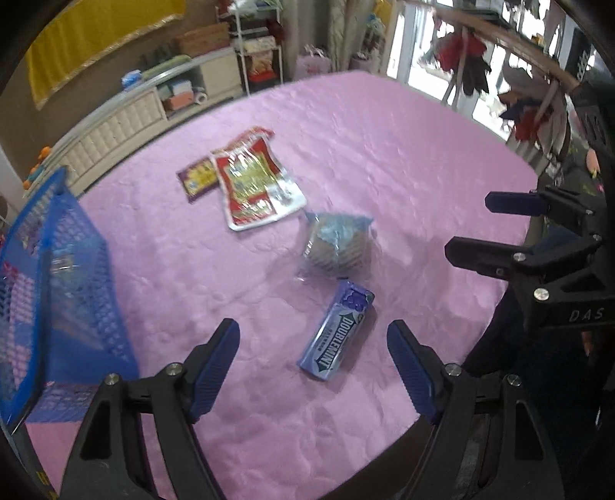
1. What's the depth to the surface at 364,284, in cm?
About 19.0 centimetres from the camera.
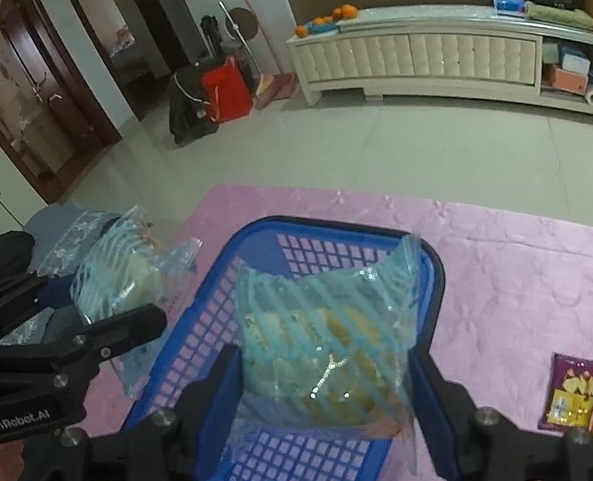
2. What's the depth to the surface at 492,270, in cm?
About 30.2 centimetres from the camera.
